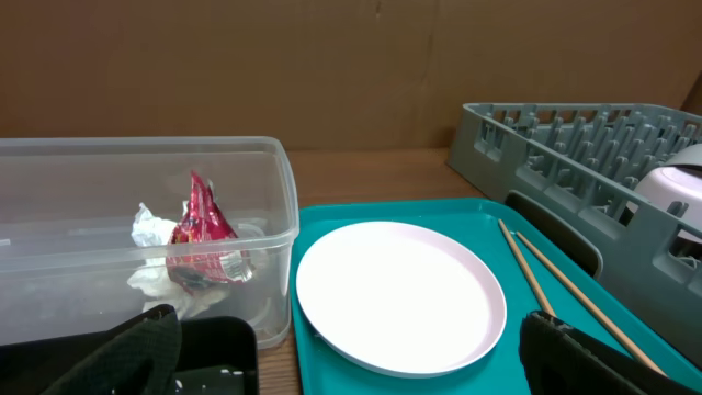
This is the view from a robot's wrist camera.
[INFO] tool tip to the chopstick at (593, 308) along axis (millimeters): 186
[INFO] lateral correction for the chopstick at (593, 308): right
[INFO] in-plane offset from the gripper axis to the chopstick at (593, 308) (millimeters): 231 to the right / 170 down
